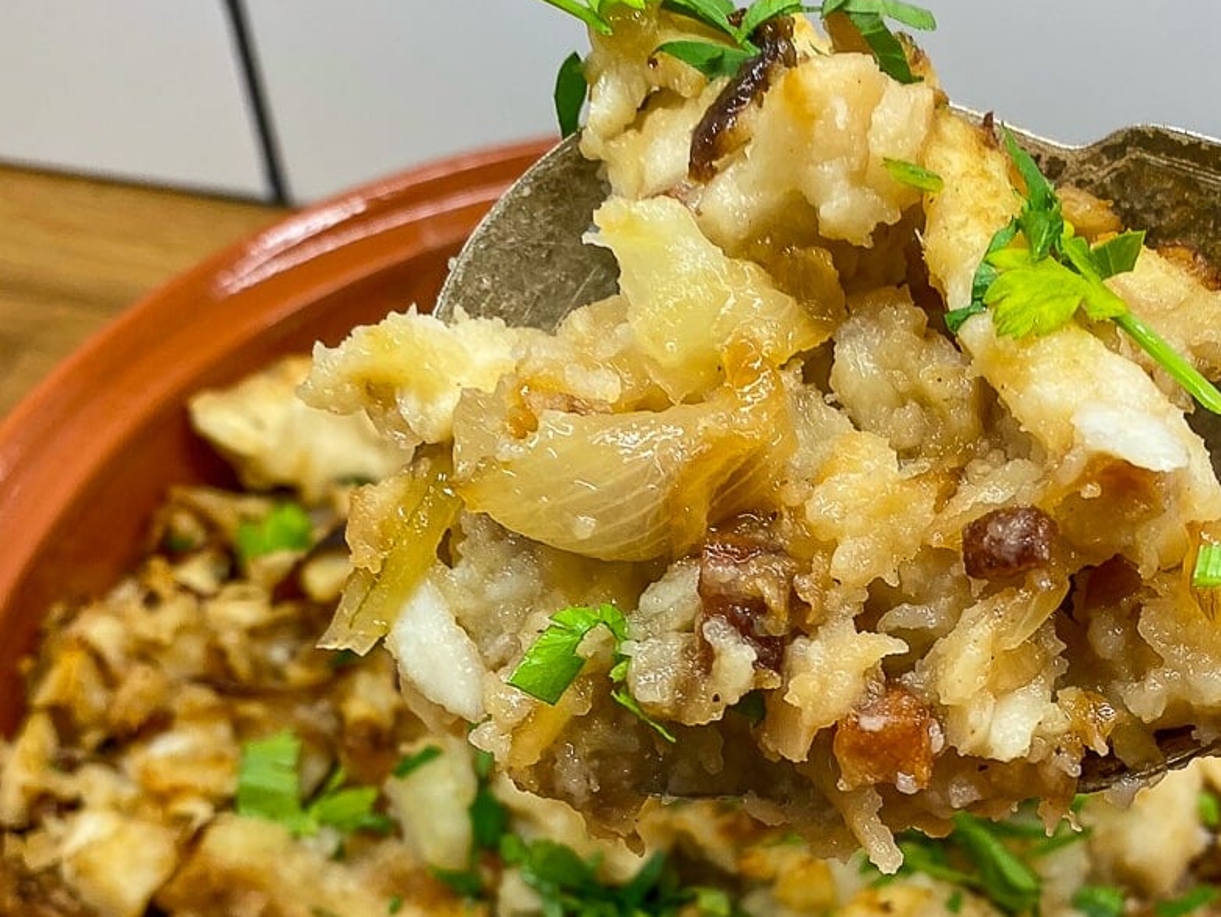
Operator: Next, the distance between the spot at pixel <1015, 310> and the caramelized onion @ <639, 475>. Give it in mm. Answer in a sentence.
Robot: The segment joining the spot at pixel <1015, 310> and the caramelized onion @ <639, 475> has a length of 33 millimeters.
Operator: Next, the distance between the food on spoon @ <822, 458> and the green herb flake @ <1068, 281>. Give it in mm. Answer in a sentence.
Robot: The segment joining the food on spoon @ <822, 458> and the green herb flake @ <1068, 281> has a length of 25 millimeters.
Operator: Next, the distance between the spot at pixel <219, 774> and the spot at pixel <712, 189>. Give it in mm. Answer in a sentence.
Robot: The segment joining the spot at pixel <219, 774> and the spot at pixel <712, 189> has a length of 105 millimeters.
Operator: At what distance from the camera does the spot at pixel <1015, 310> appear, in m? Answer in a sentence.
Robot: From the lens, the spot at pixel <1015, 310> is about 0.193 meters away.
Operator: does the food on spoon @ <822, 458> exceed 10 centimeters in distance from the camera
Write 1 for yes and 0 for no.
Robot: 1
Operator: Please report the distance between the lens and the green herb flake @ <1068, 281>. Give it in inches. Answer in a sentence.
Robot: The green herb flake @ <1068, 281> lies at roughly 7.7 inches from the camera.
